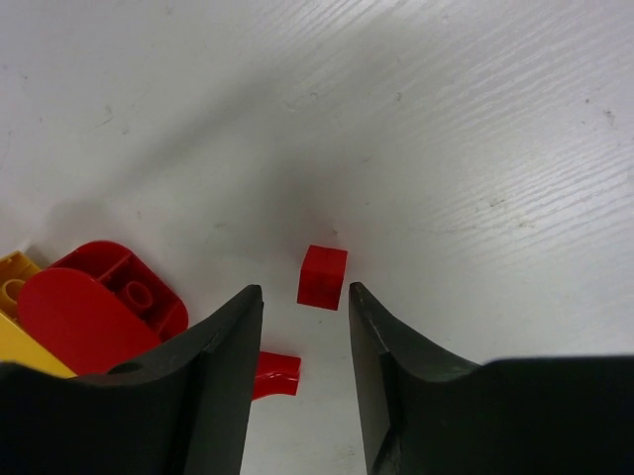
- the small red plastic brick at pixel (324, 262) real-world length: 1in
